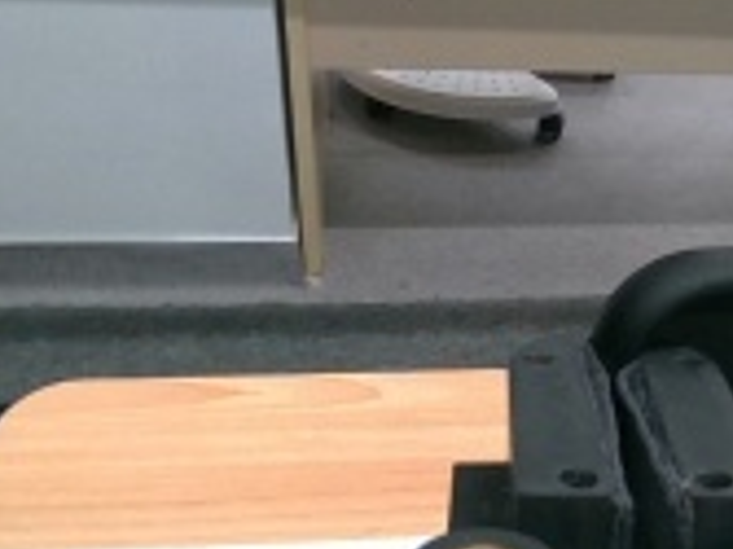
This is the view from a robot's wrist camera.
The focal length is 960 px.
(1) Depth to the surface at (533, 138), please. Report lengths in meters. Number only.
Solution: 1.84
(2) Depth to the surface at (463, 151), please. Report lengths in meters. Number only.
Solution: 1.81
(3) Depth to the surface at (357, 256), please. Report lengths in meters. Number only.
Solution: 1.52
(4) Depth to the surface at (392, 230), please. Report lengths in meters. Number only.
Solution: 1.58
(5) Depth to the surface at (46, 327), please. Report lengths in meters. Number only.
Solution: 1.38
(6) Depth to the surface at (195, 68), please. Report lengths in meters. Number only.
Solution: 1.27
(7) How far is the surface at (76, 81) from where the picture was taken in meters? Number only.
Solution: 1.28
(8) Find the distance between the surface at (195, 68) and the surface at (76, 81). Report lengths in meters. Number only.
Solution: 0.15
